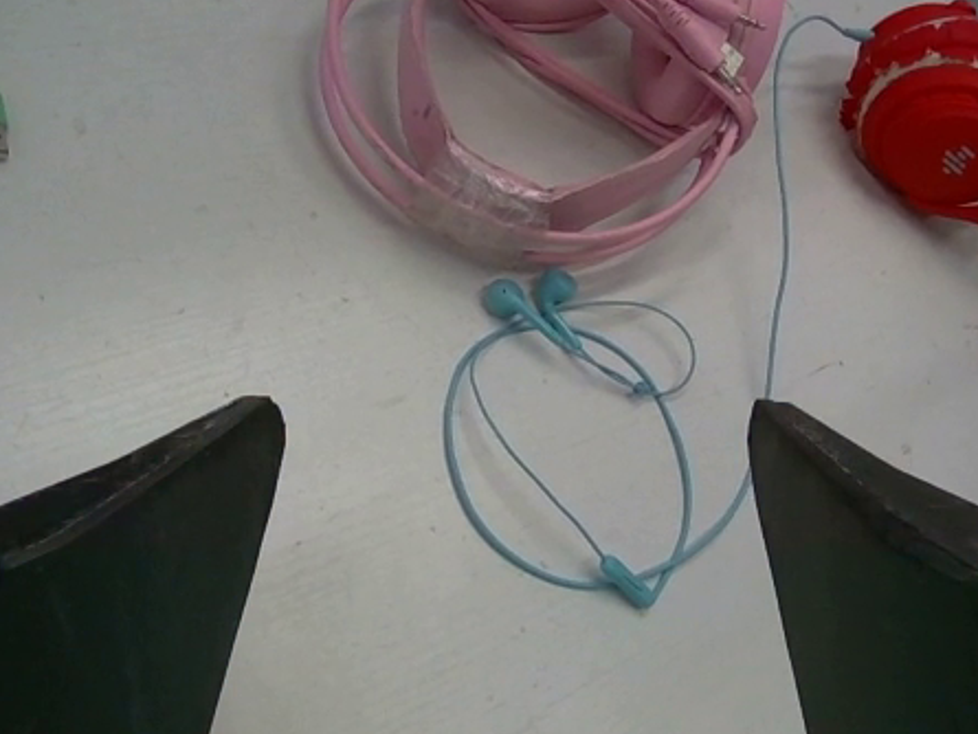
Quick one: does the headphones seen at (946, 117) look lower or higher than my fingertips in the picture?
In the picture, the headphones seen at (946, 117) appears higher than the fingertips.
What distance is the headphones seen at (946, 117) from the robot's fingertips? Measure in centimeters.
About 37.2 cm straight-line.
